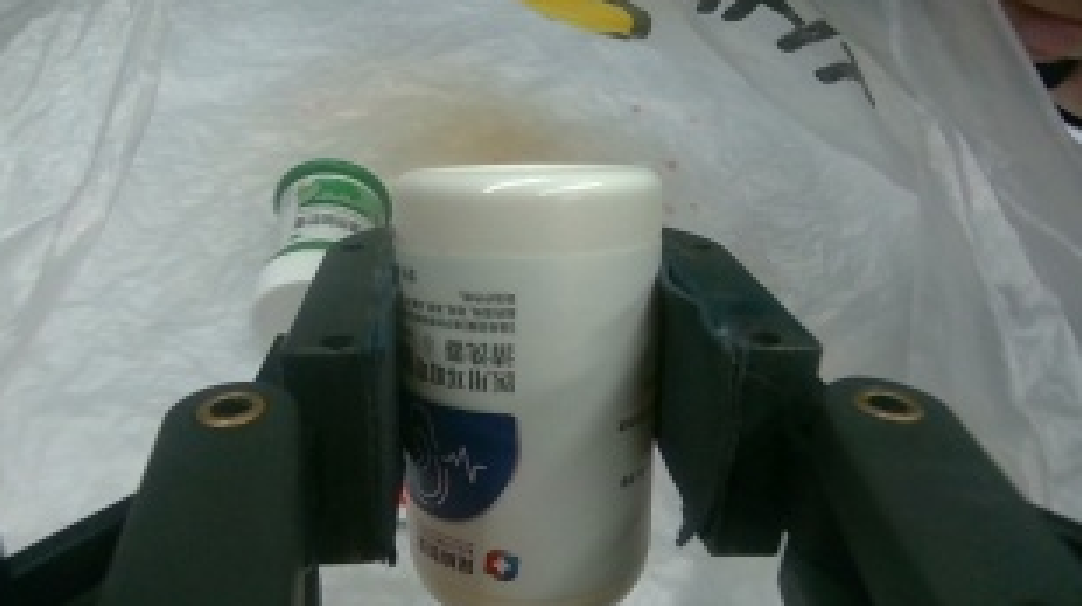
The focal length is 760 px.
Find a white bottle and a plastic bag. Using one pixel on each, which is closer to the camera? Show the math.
White bottle: pixel (526, 239), depth ≈ 8.6 cm
Plastic bag: pixel (40, 96), depth ≈ 29.3 cm
Comparison: 8.6 < 29.3
Answer: white bottle
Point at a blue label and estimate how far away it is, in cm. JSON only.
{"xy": [460, 443], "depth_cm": 9.3}
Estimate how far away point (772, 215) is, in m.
0.300
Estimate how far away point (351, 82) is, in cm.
32.4
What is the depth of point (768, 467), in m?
0.079
